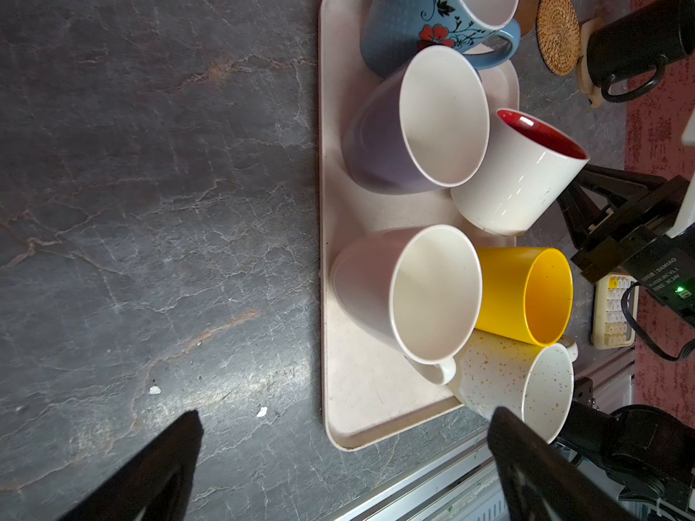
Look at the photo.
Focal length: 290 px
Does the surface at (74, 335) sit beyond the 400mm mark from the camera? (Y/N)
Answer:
N.
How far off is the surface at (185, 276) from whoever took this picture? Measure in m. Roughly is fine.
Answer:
The camera is 0.21m from the surface at (185, 276).
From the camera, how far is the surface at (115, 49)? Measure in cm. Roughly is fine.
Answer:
It's about 18cm away.
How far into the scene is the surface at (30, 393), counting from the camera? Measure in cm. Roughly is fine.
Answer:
17cm or so.
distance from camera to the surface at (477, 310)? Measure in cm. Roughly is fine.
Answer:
It's roughly 20cm from the lens.
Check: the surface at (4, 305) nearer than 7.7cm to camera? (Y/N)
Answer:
N.
